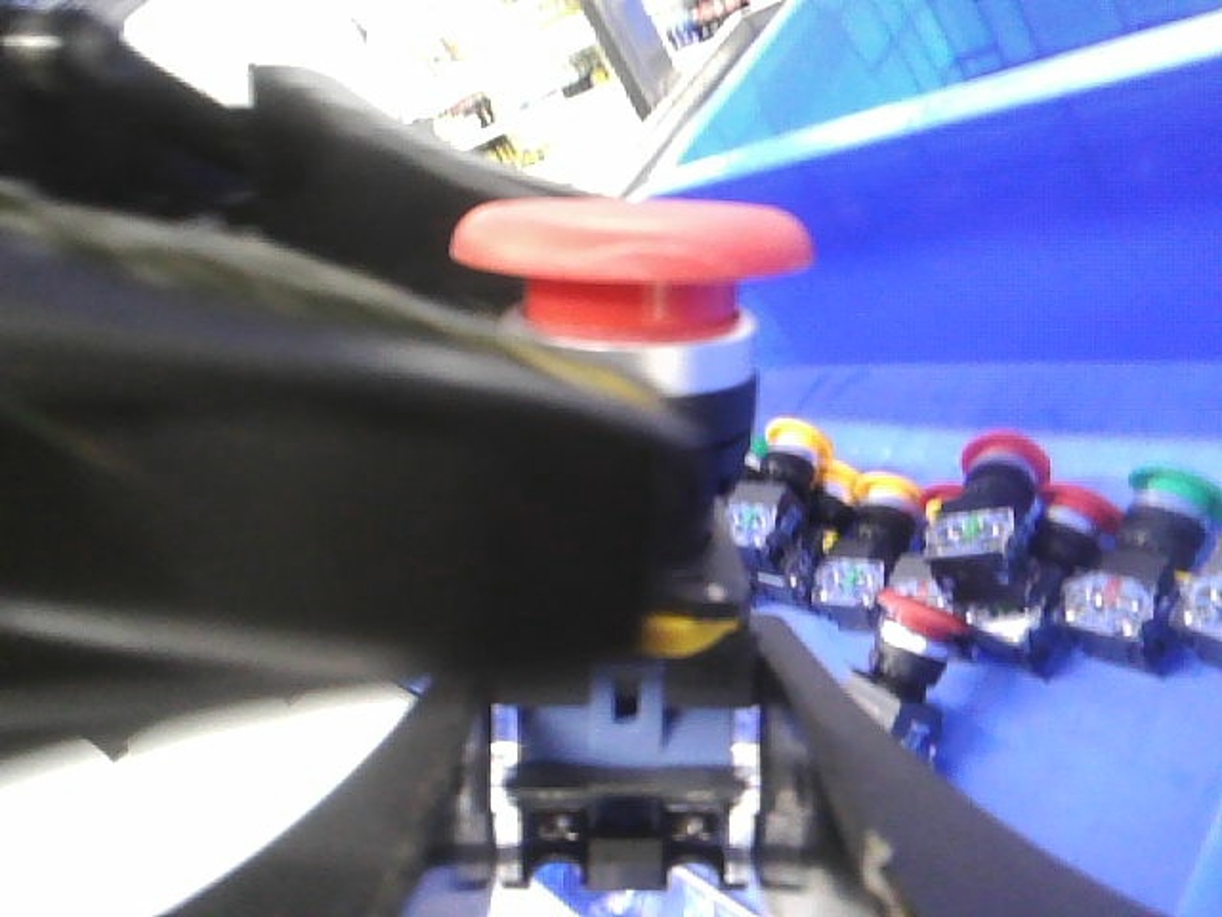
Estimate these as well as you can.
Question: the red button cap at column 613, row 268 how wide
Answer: I'd estimate 13 mm.

